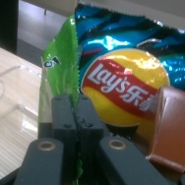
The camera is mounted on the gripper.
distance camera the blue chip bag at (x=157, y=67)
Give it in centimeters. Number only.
15.1
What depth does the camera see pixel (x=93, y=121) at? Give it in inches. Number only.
3.3
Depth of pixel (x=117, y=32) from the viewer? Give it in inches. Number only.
6.7
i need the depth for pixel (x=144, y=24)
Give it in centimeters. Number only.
16.5
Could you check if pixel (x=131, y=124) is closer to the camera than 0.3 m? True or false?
true
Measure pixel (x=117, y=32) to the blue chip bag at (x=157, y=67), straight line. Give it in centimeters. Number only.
4.1
